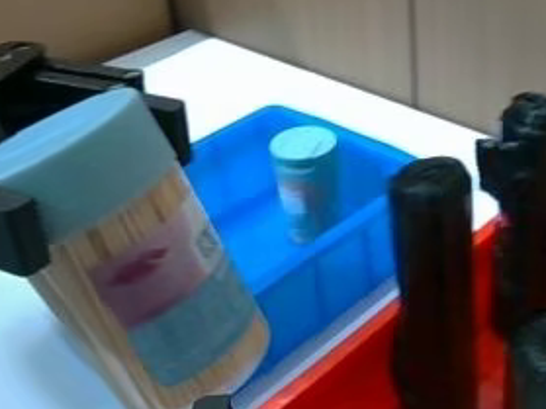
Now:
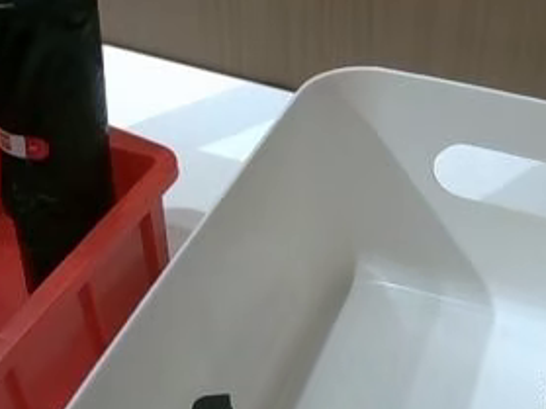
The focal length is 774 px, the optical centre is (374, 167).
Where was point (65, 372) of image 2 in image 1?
out of view
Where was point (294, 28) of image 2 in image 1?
out of view
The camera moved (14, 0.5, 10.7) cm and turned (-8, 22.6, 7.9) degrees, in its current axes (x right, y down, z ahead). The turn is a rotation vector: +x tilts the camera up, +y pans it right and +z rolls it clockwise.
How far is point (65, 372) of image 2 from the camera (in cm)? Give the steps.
In image 1: out of view, so can't triangulate
Estimated depth ≈ 31.9 cm
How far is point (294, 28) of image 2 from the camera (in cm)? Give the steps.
In image 1: out of view, so can't triangulate
Estimated depth ≈ 50.0 cm
